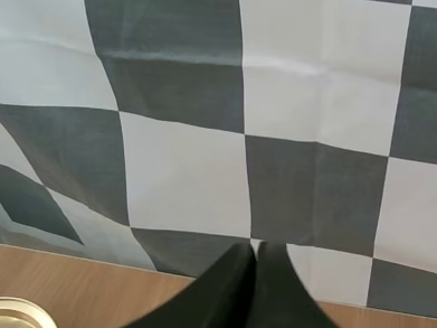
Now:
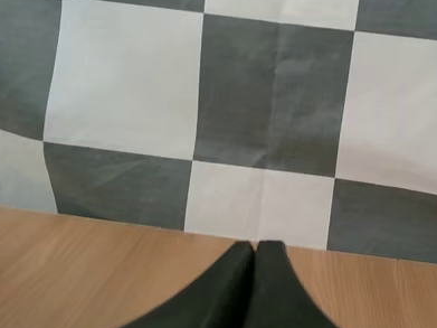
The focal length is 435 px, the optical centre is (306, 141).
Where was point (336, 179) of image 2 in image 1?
[374, 259]
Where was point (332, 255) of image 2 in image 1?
[370, 311]
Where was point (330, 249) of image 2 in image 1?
[369, 306]
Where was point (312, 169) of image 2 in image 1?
[352, 250]
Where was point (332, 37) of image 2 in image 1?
[367, 159]
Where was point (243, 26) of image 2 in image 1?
[282, 145]
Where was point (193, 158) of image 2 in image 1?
[251, 237]
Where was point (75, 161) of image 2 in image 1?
[157, 237]
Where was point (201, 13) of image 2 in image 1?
[242, 134]
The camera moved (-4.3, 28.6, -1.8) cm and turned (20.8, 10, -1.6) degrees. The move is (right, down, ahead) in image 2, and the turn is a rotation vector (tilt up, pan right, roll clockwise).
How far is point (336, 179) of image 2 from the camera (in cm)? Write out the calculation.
Same point in image 1: (374, 259)
Lens distortion: small
Without the rotation = (374, 259) rotated by (-20.8, -10, 1.6) degrees = (296, 455)
Shift in y = 455 - 179 = 276 px
Pixels from centre = 455 - 141 = 314 px
Depth = (focal length * move down - pixels from centre * move ahead) / shift = (435 * 28.6 - 314 * (-1.8)) / 276 = (12441 - (-565.2)) / 276 = 13006.2 / 276 = 47.1 cm
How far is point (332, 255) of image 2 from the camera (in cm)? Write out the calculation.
Same point in image 1: (370, 311)
Lens distortion: small
Without the rotation = (370, 311) rotated by (-20.8, -10, 1.6) degrees = (291, 532)
Shift in y = 532 - 255 = 277 px
Pixels from centre = 532 - 141 = 391 px
Depth = (focal length * move down - pixels from centre * move ahead) / shift = (435 * 28.6 - 391 * (-1.8)) / 277 = (12441 - (-703.8)) / 277 = 13144.8 / 277 = 47.5 cm
